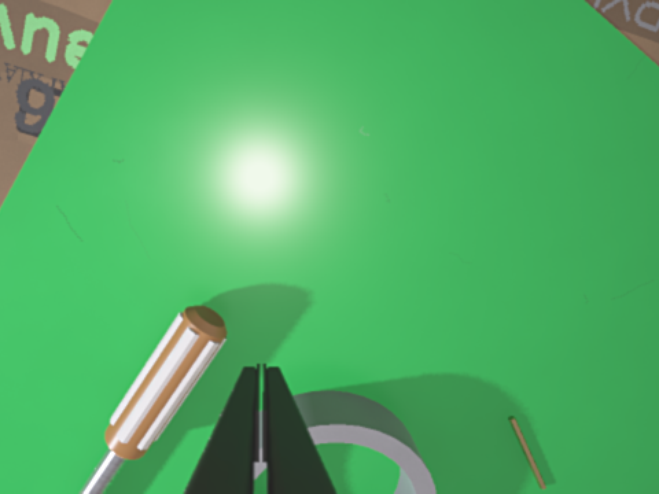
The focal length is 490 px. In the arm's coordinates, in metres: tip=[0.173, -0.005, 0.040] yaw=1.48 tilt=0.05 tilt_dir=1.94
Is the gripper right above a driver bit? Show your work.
Driver bit: at (526, 452)
Where the gripper would land: (254, 282)
Error right in the image ≈ 0.128 m
Error up in the image ≈ -0.085 m
Image right, in the arm's axes = (cos(yaw), sin(yaw)) = (cos(1.48), sin(1.48)) = (0.091, 0.996)
Image up, in the arm's axes = (-sin(yaw), cos(yaw)) = (-0.996, 0.091)
Move = error right × image right + error up × image up = 0.128 × (0.091, 0.996) + (-0.085) × (-0.996, 0.091) = (0.096, 0.120) m
Target = tip + move = (0.173, -0.005) + (0.096, 0.120) = (0.269, 0.115) m
Distance to move = √(0.096² + 0.120²) = 0.154 m
Lined up (within 0.02 m)? 0.154 ≥ 0.02, so no
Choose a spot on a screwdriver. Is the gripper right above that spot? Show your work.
Screwdriver: at (158, 391)
Where the gripper would land: (254, 282)
Error right in the image ≈ -0.038 m
Error up in the image ≈ -0.038 m
Image right, in the arm's axes = (cos(yaw), sin(yaw)) = (cos(1.48), sin(1.48)) = (0.091, 0.996)
Image up, in the arm's axes = (-sin(yaw), cos(yaw)) = (-0.996, 0.091)
Move = error right × image right + error up × image up = -0.038 × (0.091, 0.996) + (-0.038) × (-0.996, 0.091) = (0.034, -0.041) m
Target = tip + move = (0.173, -0.005) + (0.034, -0.041) = (0.207, -0.046) m
Distance to move = √(0.034² + (-0.041)²) = 0.053 m
Lined up (within 0.02 m)? 0.053 ≥ 0.02, so no
